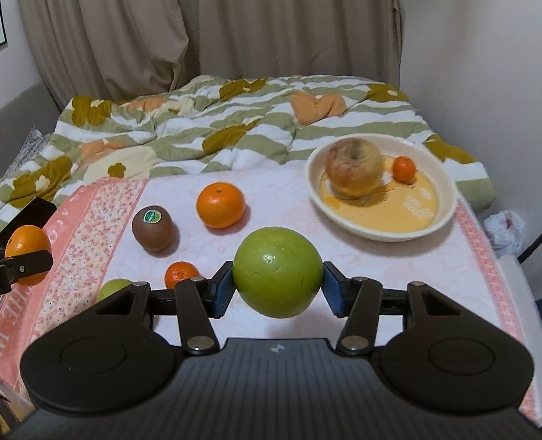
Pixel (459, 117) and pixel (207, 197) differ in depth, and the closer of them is pixel (207, 197).
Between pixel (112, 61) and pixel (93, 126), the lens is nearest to pixel (93, 126).
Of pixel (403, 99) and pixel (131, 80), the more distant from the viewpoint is pixel (131, 80).
